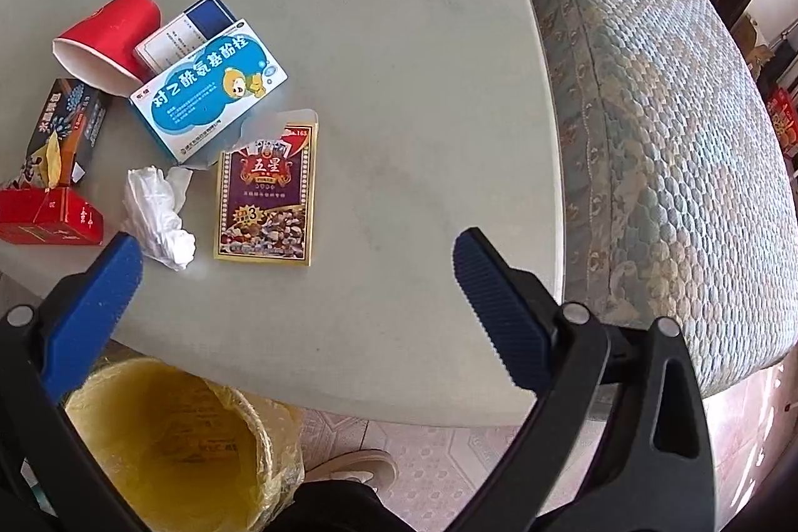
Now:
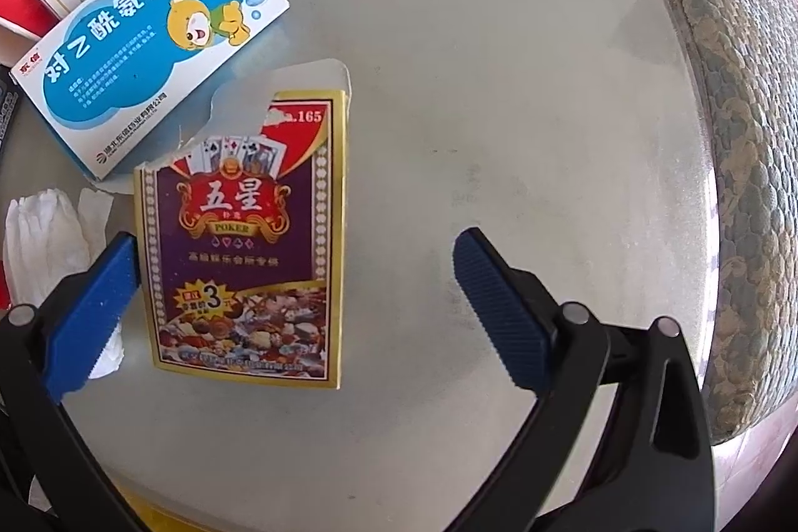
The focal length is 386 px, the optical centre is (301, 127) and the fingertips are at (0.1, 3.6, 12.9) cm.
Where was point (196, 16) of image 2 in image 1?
[238, 79]
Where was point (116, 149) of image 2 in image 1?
[192, 147]
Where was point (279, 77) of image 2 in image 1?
[280, 116]
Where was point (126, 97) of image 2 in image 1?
[199, 119]
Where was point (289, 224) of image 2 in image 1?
[291, 178]
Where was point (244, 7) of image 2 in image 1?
[263, 77]
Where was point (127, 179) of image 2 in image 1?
[199, 163]
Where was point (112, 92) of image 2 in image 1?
[192, 116]
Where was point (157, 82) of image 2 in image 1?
[216, 113]
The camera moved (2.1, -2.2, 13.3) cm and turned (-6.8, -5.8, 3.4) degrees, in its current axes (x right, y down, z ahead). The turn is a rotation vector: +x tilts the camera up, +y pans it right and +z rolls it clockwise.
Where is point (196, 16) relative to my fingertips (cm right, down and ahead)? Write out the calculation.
Same point in image 1: (238, 79)
Lens distortion: small
With the camera's turn undone = (238, 79) rotated by (6.8, 5.8, -3.4) degrees = (273, 35)
Parallax in x = 273 − 196 = 77 px
Pixels from centre = 273 − 301 = -28 px
Depth = (focal length × move right − pixels from centre × move ahead) ÷ parallax = (386 × 2.1 − (-28) × 13.3) ÷ 77 = (810.6 − (-372.4)) ÷ 77 = 1183 ÷ 77 = 15.4 cm
Right of the camera ≈ -4.4 cm
Down from the camera ≈ -4.7 cm
Offset = (right, down, depth) − fingertips = (-4.4, -4.7, 15.4) − (0.1, 3.6, 12.9) = (-4.5, -8.3, 2.5) cm
Would closing now pinch that exact spot? no
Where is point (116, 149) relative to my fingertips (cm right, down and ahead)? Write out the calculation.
Same point in image 1: (192, 147)
Lens distortion: too large to triangulate
Depth by eye ≈ 13.5 cm
Right of the camera ≈ -7.0 cm
Down from the camera ≈ 0.8 cm
Offset = (right, down, depth) − fingertips = (-7.0, 0.8, 13.5) − (0.1, 3.6, 12.9) = (-7.1, -2.8, 0.6) cm
Would closing now pinch that exact spot? no
